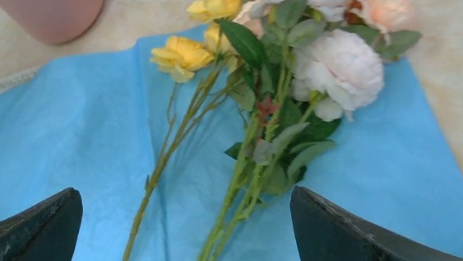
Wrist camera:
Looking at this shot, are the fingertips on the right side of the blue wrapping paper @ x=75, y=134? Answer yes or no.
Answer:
yes
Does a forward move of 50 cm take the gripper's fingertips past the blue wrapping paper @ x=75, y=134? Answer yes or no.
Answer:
yes
